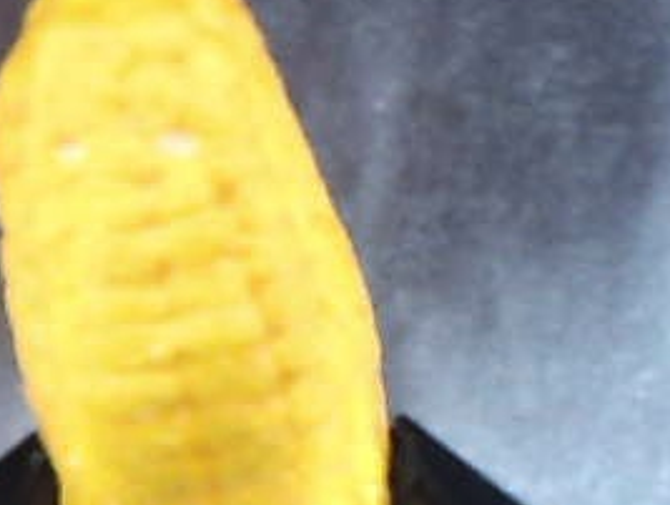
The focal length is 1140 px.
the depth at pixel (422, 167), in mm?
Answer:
around 150 millimeters
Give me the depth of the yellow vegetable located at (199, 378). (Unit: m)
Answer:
around 0.108 meters
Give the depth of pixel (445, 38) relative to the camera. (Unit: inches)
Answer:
around 5.8 inches
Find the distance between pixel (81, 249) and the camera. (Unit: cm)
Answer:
around 10.7 centimeters
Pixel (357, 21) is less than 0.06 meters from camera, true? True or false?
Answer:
false
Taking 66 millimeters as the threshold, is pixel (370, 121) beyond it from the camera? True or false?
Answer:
true
